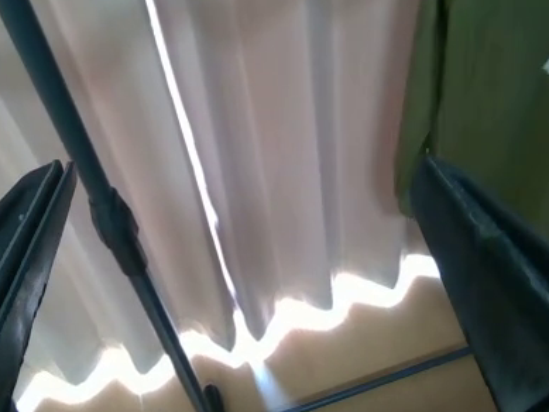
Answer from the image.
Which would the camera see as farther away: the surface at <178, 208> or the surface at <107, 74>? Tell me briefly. The surface at <178, 208> is farther.
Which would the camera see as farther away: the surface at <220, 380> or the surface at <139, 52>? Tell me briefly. The surface at <220, 380> is farther.
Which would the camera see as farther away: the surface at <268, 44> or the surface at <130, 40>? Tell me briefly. The surface at <268, 44> is farther.
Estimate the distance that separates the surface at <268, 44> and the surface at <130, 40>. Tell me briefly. Close to 18.1 cm.
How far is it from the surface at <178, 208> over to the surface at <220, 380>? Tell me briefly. Around 52.8 cm, point to point.
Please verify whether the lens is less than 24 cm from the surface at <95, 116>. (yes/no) No
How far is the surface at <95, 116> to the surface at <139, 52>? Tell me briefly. Approximately 10.5 cm.
